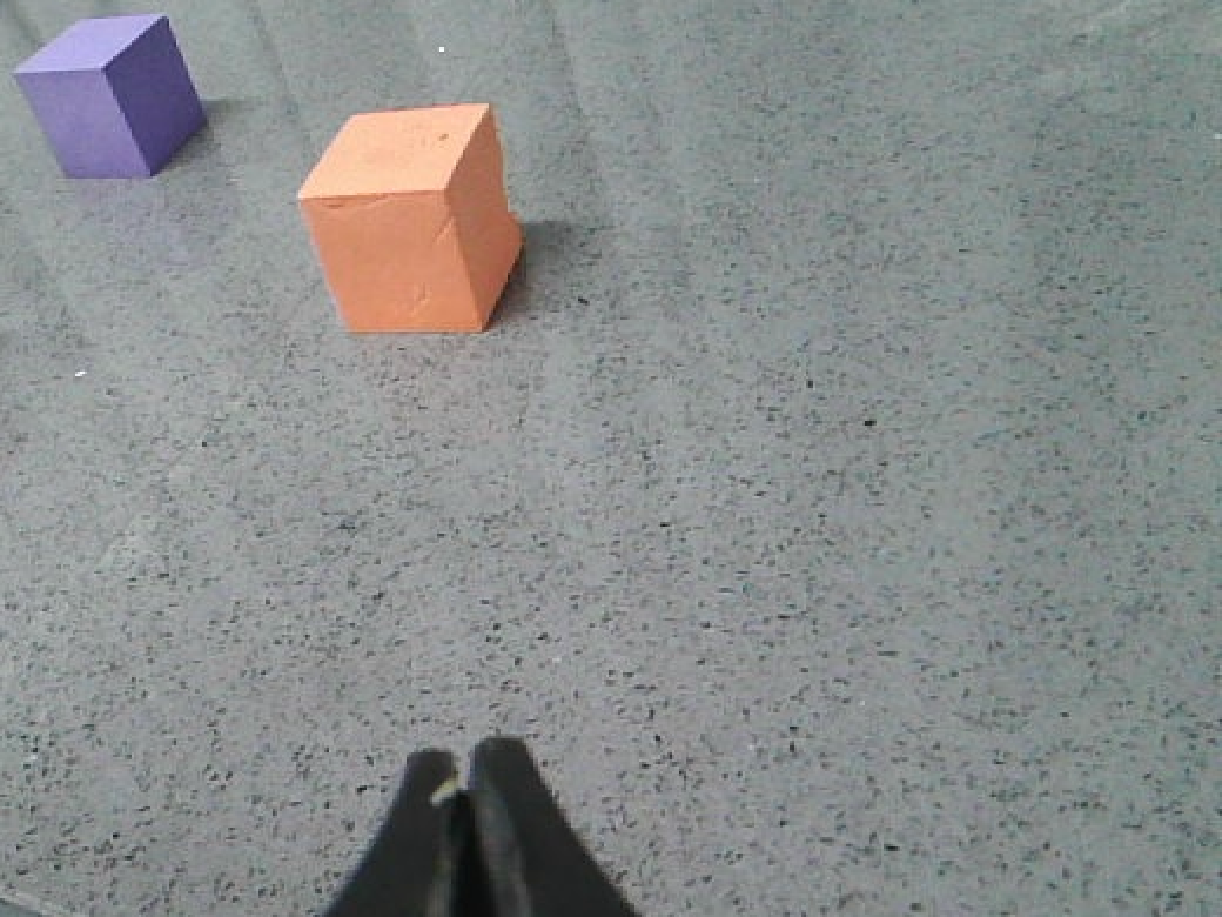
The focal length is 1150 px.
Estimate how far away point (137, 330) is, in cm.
50.2
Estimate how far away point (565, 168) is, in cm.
51.8
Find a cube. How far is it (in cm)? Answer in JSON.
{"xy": [414, 229], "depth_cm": 41.8}
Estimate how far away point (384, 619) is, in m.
0.349
